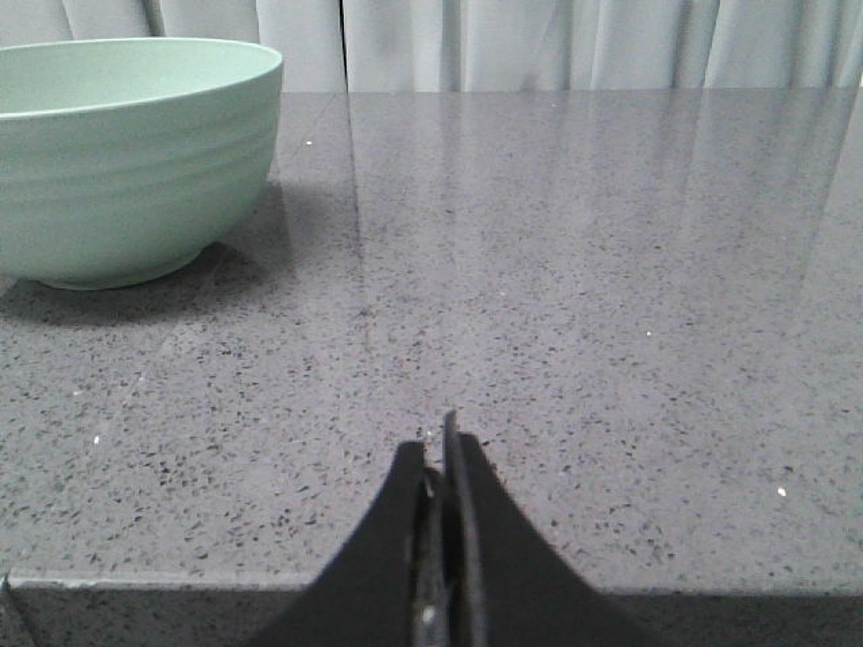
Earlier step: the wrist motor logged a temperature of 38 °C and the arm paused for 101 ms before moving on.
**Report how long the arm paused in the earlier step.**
The arm paused for 101 ms.

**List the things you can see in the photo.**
A bowl, a speckled countertop, a pale ridged backdrop, and dark gripper jaws.

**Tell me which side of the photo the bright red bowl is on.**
The bowl is pale green, not red; it's on the left.

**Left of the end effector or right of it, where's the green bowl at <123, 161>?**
I'm going with left.

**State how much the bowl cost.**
Can't tell its price from a photo.

